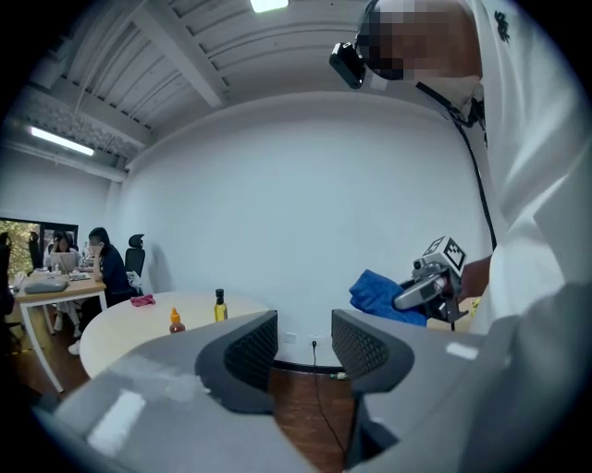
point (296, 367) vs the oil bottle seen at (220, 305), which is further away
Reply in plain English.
Looks like point (296, 367).
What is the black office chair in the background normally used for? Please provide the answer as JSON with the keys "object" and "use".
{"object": "office chair", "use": "sitting, typically while working at a desk"}
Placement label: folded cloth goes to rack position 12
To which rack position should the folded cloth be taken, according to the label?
According to the label, the folded cloth should be taken to rack position 12.
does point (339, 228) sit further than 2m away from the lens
No
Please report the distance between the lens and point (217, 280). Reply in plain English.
1.124m, roughly.
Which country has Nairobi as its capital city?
Nairobi is the capital city of Kenya.
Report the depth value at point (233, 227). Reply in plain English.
Close to 1.123m.
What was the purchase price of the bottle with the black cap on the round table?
The price of the bottle cannot be determined from the photo.
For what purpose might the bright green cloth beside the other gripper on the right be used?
The cloth beside the gripper on the right is blue rather than green, and its intended purpose cannot be determined from the photo.
